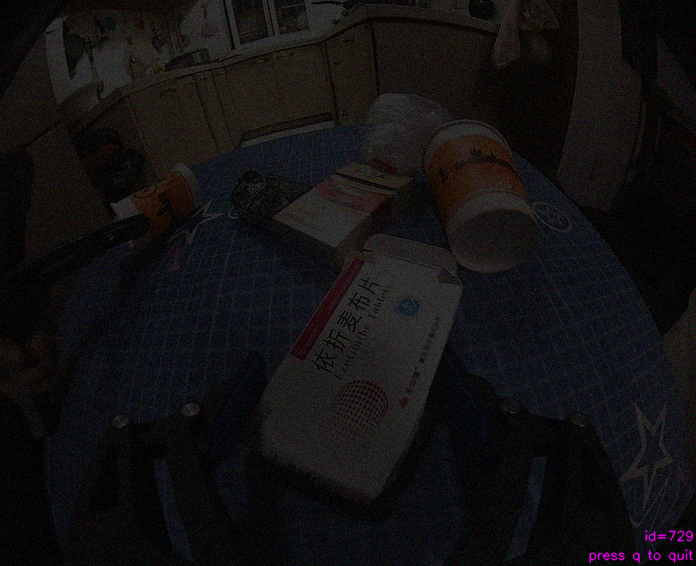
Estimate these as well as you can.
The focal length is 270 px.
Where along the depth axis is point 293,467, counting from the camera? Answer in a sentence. It's 8.5 cm away.
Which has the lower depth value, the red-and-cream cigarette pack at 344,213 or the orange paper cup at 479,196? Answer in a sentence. The closer one is the orange paper cup.
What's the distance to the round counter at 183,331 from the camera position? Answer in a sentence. The round counter at 183,331 sits about 14.2 cm away.
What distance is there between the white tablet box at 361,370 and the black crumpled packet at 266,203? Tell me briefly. Straight line: 14.0 cm.
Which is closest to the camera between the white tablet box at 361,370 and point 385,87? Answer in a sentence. The white tablet box at 361,370 is closest.
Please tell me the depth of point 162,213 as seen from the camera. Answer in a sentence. I'd estimate 19.5 cm.
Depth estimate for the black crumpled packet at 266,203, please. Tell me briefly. Close to 18.2 cm.
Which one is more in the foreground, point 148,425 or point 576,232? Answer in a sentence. Point 148,425 sits closer.
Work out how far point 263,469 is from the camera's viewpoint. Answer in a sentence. Point 263,469 sits about 9.3 cm away.
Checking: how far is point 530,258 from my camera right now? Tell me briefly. Depth: 15.0 cm.
